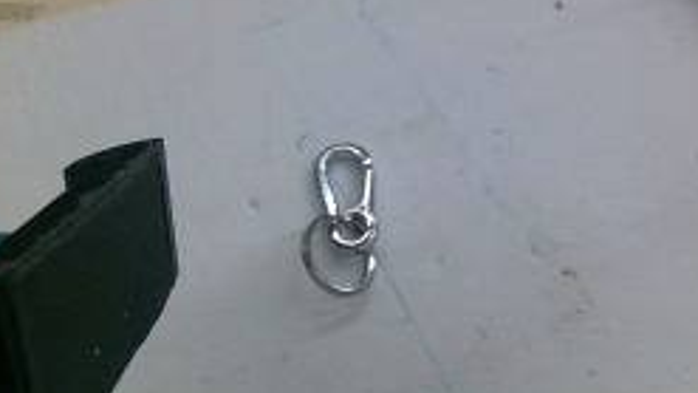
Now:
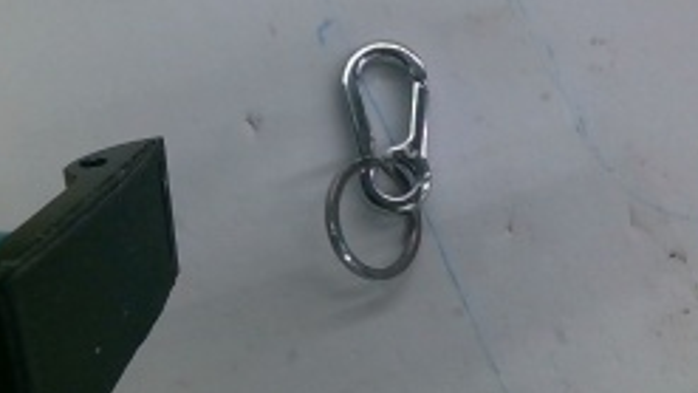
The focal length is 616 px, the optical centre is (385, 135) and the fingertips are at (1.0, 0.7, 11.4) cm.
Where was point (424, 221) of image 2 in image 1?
[376, 260]
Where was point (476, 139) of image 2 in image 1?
[412, 203]
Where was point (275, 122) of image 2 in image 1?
[270, 203]
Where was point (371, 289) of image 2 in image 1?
[340, 309]
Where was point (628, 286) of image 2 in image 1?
[533, 296]
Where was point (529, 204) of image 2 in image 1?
[454, 244]
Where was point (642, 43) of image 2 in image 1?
[532, 130]
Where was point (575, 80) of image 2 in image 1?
[482, 158]
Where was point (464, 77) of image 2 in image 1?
[402, 163]
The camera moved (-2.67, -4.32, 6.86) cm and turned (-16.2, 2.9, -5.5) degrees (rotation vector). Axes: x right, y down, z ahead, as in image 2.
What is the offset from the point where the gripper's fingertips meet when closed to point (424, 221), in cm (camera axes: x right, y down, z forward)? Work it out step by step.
Same point in image 1: (376, 260)
Lens distortion: small
Without the rotation = (376, 260) rotated by (16.2, -2.9, 5.5) degrees = (342, 81)
Parallax in y = 81 - 221 = -140 px
Pixels from centre = 81 - 135 = -54 px
Depth = (focal length · move down - pixels from centre · move ahead) / parallax = (616 · (-4.32) - (-54) · 6.86) / (-140) = (-2661.12 - (-370.44)) / (-140) = -2290.68 / (-140) = 16.4 cm
Right of the camera = (x - centre x) · depth / focal length = (424 - 385) · 16.4 / 616 = 1.0 cm
Down from the camera = (y - centre y) · depth / focal length = (221 - 135) · 16.4 / 616 = 2.3 cm
From the fingertips = (right, down, depth) - fingertips = (1.0, 2.3, 16.4) - (1.0, 0.7, 11.4) = (0.0, 1.6, 5.0) cm
Is that point where the fingertips would close? no
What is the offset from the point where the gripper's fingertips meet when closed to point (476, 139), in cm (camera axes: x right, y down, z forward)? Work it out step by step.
Same point in image 1: (412, 203)
Lens distortion: small
Without the rotation = (412, 203) rotated by (16.2, -2.9, 5.5) degrees = (383, 29)
Parallax in y = 29 - 139 = -110 px
Pixels from centre = 29 - 135 = -106 px
Depth = (focal length · move down - pixels from centre · move ahead) / parallax = (616 · (-4.32) - (-106) · 6.86) / (-110) = (-2661.12 - (-727.16)) / (-110) = -1933.96 / (-110) = 17.6 cm
Right of the camera = (x - centre x) · depth / focal length = (476 - 385) · 17.6 / 616 = 2.6 cm
Down from the camera = (y - centre y) · depth / focal length = (139 - 135) · 17.6 / 616 = 0.1 cm
From the fingertips = (right, down, depth) - fingertips = (2.6, 0.1, 17.6) - (1.0, 0.7, 11.4) = (1.6, -0.6, 6.2) cm
Is that point where the fingertips would close? no
